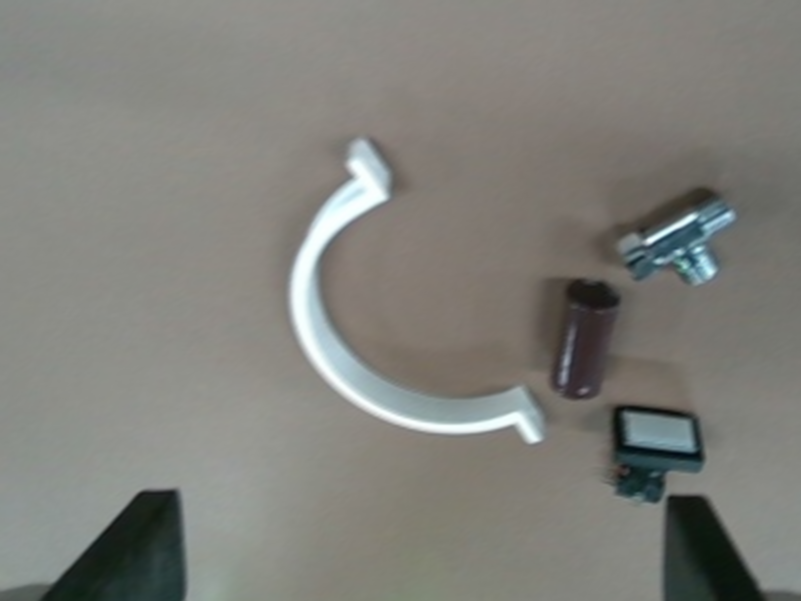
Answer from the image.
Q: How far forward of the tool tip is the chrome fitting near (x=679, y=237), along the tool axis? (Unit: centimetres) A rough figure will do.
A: 25 cm.
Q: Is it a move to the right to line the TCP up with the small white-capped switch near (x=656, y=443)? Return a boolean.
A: true
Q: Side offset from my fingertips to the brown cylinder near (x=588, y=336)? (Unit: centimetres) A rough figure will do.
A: My estimate is 7 cm right.
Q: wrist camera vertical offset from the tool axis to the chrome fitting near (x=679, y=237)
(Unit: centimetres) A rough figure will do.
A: Just 4 cm up.
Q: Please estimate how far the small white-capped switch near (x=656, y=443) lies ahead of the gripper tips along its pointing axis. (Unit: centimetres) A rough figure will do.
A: Around 29 cm forward.
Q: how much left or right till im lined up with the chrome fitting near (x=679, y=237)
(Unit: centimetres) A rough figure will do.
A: That's 11 cm right.
